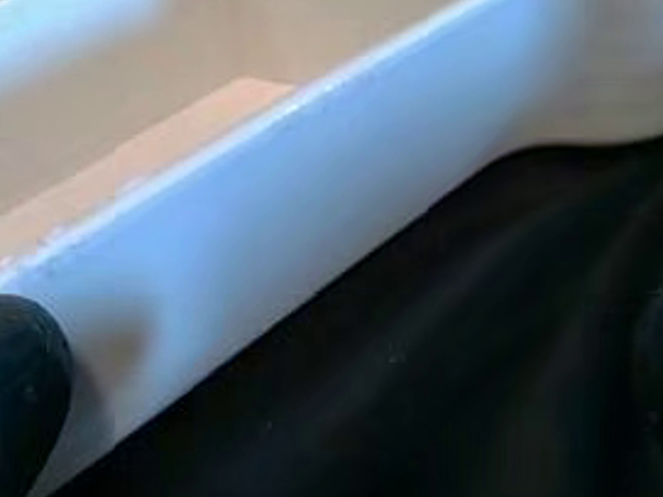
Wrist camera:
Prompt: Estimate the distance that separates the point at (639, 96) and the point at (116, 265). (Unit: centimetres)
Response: That's roughly 9.9 centimetres.

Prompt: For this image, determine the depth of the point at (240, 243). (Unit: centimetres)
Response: That's 12.2 centimetres.

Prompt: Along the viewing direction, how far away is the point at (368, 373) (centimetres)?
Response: The depth is 13.3 centimetres.

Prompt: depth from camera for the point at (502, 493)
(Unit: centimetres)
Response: It's roughly 11.8 centimetres from the lens.

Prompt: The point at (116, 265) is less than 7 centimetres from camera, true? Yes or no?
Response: No

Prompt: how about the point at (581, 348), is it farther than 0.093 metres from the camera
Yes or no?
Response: Yes

